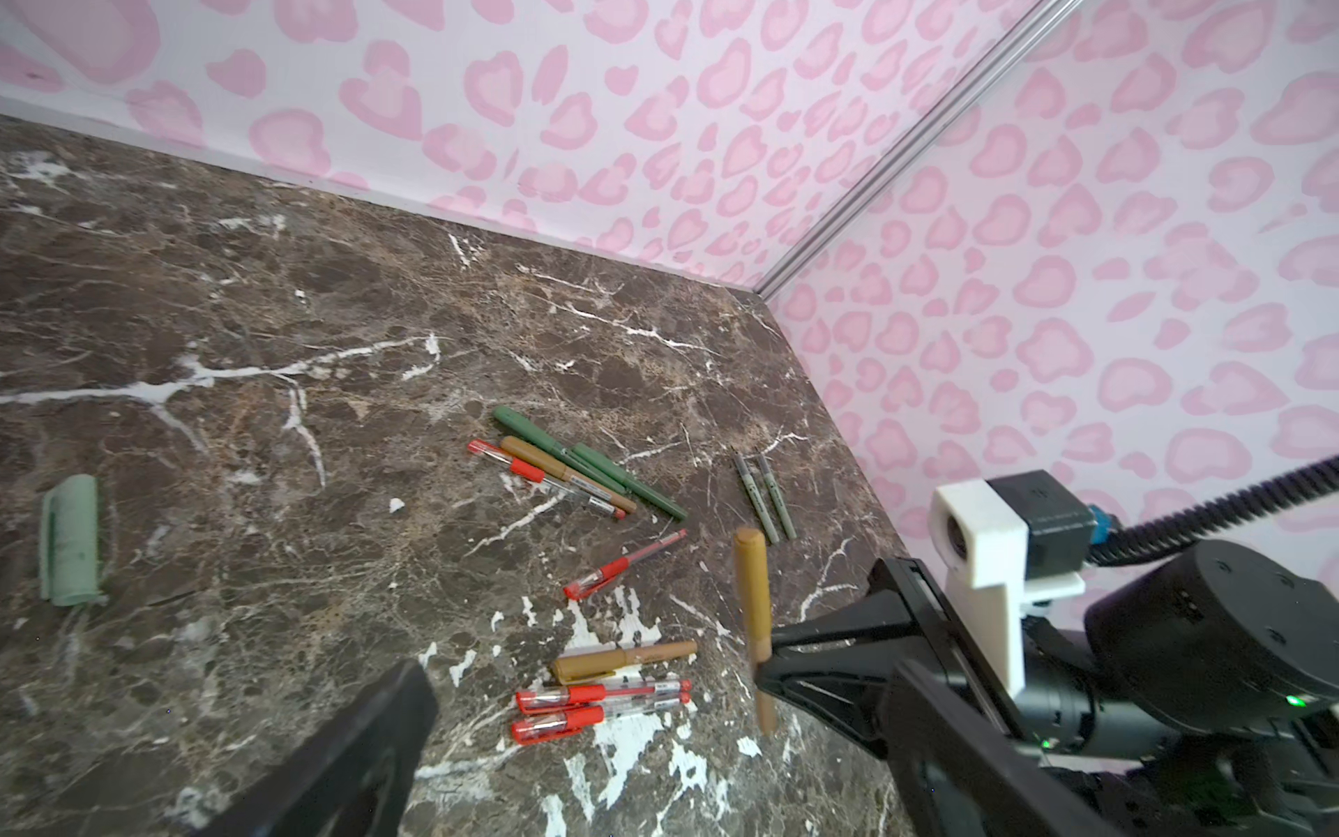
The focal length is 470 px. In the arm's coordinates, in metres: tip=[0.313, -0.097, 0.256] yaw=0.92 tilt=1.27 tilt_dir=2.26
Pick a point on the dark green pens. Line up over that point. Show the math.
Dark green pens: at (592, 464)
Going straight down, the gripper lands at: (372, 791)
Error right in the image ≈ 0.102 m
Error up in the image ≈ 0.233 m
Image right, in the arm's axes = (cos(yaw), sin(yaw)) = (cos(0.92), sin(0.92)) = (0.606, 0.796)
Image up, in the arm's axes = (-sin(yaw), cos(yaw)) = (-0.796, 0.606)
Move = error right · image right + error up · image up = 0.102 · (0.606, 0.796) + 0.233 · (-0.796, 0.606) = (-0.124, 0.222) m
Goal = tip + move = (0.313, -0.097) + (-0.124, 0.222) = (0.189, 0.125) m
Length of the move = √((-0.124)² + 0.222²) = 0.254 m
Lined up before moving (within 0.02 m)? 0.254 ≥ 0.02, so no
